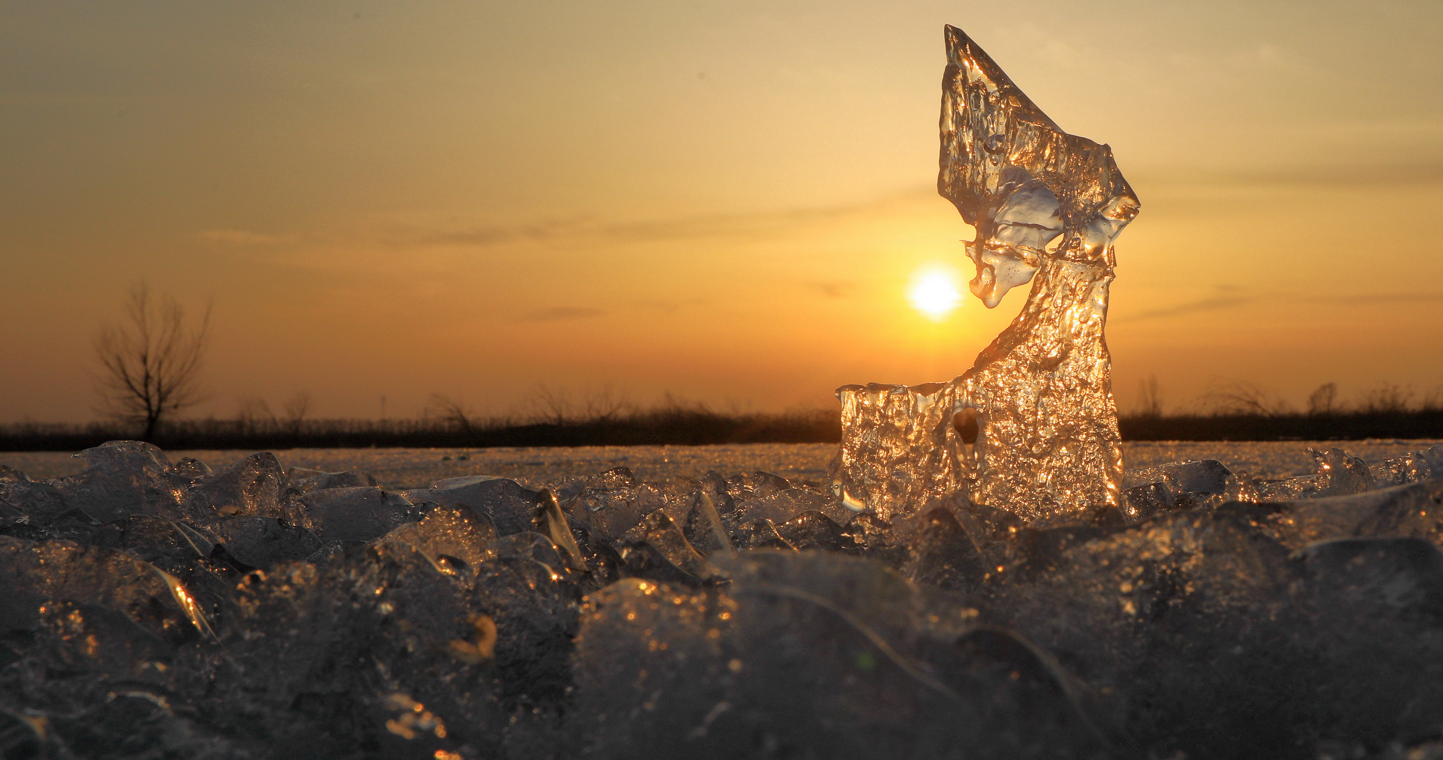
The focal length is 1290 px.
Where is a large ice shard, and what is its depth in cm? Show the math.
Location: (1033, 351)
Endpoints: (981, 502), (1038, 108)
Size in the image = √((1038 − 981)² + (502 − 108)²) = 398 px
Real size ≈ 25.0 cm
Distance = focal length × real size ÷ size in the image = 1290 × 25.0 ÷ 398 = 81.0 cm
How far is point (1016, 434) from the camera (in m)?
0.800
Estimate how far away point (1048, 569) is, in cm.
48.2
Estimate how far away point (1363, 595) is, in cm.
44.8
